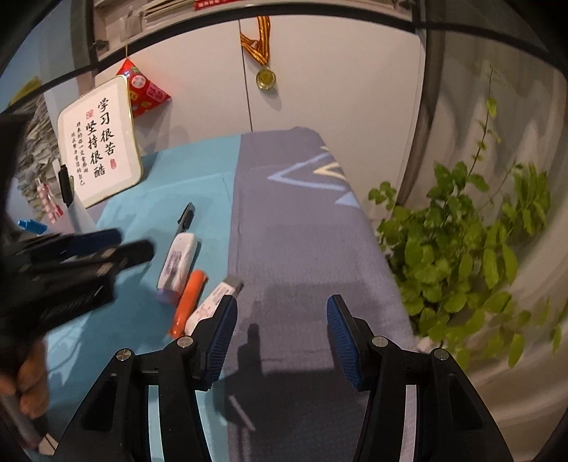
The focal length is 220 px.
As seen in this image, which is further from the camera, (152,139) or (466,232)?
(152,139)

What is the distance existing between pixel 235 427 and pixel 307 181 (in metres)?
0.286

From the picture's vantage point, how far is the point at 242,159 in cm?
34.7

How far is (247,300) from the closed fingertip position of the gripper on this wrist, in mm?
58

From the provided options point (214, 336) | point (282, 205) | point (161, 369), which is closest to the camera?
point (161, 369)

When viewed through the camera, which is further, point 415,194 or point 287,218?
point 415,194

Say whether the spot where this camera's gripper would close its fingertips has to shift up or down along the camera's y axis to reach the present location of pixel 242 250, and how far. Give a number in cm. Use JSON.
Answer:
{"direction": "up", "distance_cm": 2.9}

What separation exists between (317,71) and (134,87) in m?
0.497

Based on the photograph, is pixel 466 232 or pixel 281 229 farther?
pixel 466 232

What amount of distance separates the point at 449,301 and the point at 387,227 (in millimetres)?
236

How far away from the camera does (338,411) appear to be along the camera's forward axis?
0.113 meters

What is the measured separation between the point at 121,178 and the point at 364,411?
1.562 feet

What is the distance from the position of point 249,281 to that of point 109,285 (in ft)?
0.403

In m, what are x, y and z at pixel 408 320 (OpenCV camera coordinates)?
(0.105, 0.065, 0.153)

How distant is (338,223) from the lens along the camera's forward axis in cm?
23.4

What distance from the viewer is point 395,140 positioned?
604 mm

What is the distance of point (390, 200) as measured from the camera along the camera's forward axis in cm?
51.2

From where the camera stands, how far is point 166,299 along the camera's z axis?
17.1 centimetres

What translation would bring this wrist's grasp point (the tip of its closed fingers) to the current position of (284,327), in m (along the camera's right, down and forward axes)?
(0.001, 0.029, 0.030)

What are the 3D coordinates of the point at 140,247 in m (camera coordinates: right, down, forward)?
(-0.103, 0.003, 0.135)

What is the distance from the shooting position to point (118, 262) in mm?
110

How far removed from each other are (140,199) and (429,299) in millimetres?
571

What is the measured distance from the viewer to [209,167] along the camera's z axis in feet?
1.124

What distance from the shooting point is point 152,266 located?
0.680 feet

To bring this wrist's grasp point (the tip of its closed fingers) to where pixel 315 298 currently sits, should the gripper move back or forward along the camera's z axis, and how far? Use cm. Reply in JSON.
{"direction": "forward", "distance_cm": 4.6}

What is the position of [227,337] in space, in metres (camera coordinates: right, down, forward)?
(-0.025, 0.042, 0.090)

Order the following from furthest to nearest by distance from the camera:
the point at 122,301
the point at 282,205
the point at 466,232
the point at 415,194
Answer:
the point at 415,194
the point at 466,232
the point at 282,205
the point at 122,301
